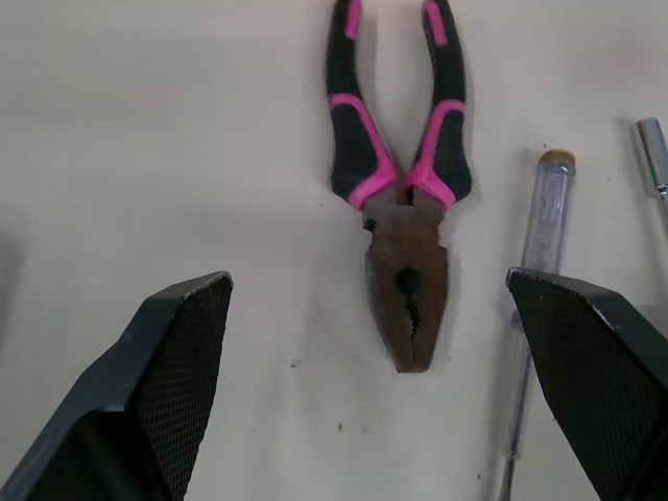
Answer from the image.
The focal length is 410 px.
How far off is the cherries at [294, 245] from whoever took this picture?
I don't see the cherries anywhere in the frame.
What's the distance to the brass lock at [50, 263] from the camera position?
This image doesn't seem to have a brass lock in it.
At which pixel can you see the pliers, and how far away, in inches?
[406, 252], 5.0 in
